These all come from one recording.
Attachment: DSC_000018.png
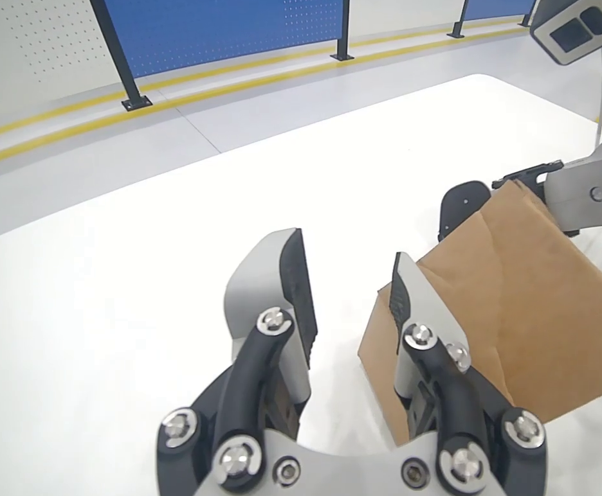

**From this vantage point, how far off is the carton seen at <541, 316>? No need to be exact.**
9 centimeters

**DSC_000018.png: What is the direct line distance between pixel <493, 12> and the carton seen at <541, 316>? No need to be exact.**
421 centimeters

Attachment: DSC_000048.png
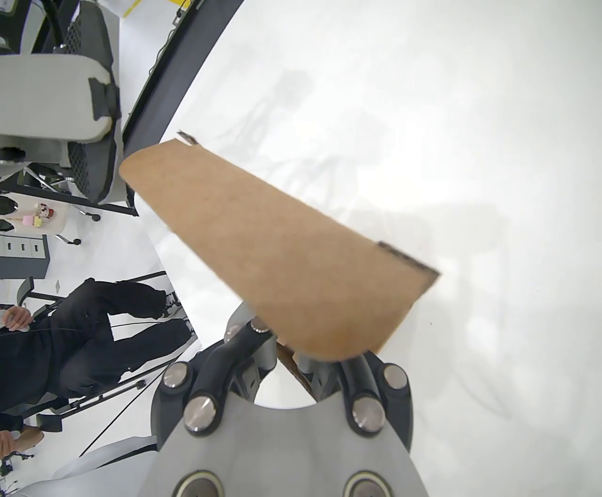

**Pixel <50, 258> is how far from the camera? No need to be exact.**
196 centimeters

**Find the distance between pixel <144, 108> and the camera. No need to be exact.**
81 centimeters

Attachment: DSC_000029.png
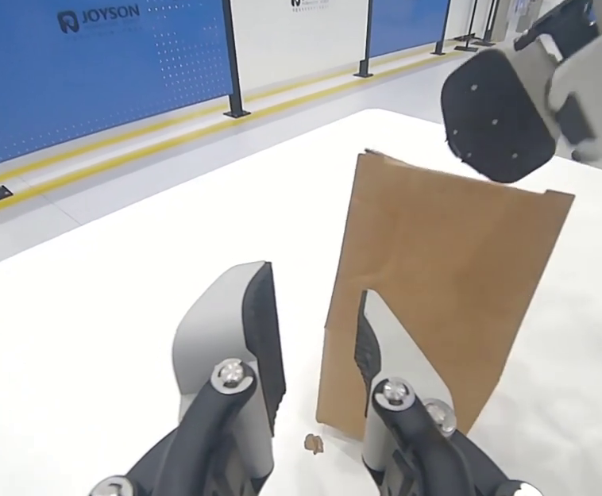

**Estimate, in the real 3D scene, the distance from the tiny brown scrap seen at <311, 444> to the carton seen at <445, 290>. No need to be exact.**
13 centimeters

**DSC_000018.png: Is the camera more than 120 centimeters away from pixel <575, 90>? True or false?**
true

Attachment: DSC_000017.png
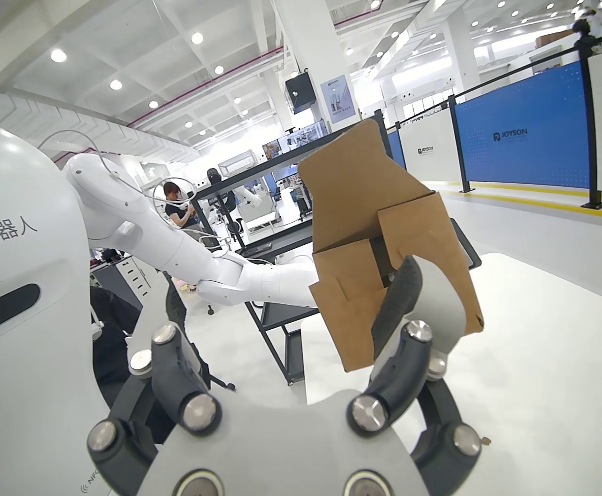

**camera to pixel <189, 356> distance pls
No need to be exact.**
8 centimeters

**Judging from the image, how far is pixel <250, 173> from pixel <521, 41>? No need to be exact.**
630 centimeters

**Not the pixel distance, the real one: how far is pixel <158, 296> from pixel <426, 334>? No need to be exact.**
11 centimeters

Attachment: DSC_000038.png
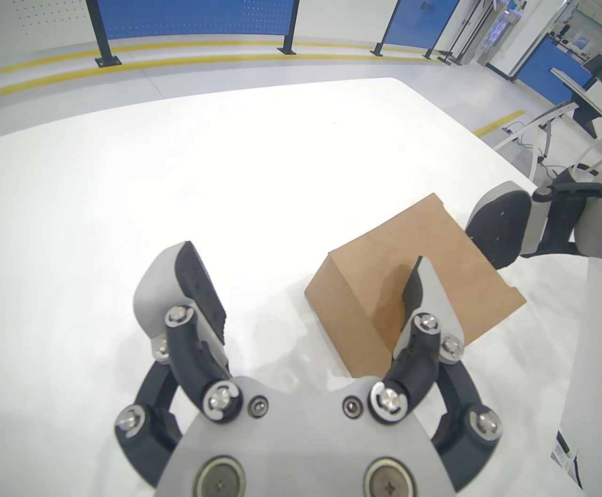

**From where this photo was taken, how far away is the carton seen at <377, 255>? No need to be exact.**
14 centimeters

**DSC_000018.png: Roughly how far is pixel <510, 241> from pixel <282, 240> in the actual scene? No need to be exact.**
9 centimeters

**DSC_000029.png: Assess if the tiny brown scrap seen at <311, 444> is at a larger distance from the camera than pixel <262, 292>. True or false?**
true

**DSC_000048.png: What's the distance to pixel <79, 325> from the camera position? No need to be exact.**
76 centimeters

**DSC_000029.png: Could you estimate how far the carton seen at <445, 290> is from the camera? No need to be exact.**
16 centimeters

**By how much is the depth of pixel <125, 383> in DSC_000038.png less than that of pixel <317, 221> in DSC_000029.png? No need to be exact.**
29 centimeters

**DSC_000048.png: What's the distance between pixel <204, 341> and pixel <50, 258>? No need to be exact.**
267 centimeters

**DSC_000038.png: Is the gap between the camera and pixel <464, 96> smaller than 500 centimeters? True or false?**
true

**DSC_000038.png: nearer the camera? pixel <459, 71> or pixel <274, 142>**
pixel <274, 142>

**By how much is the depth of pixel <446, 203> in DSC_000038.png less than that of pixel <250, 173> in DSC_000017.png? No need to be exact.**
52 centimeters

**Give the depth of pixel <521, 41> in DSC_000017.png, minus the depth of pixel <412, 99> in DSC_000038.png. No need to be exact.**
308 centimeters

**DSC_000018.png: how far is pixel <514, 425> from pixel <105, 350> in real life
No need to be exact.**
26 centimeters

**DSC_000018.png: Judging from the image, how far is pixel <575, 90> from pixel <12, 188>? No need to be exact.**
362 centimeters

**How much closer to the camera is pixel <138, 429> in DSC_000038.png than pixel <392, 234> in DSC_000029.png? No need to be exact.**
10 centimeters

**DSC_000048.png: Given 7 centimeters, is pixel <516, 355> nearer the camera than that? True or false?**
false

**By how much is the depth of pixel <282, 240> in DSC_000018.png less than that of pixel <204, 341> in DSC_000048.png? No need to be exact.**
18 centimeters

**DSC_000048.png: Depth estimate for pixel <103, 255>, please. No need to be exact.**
147 centimeters

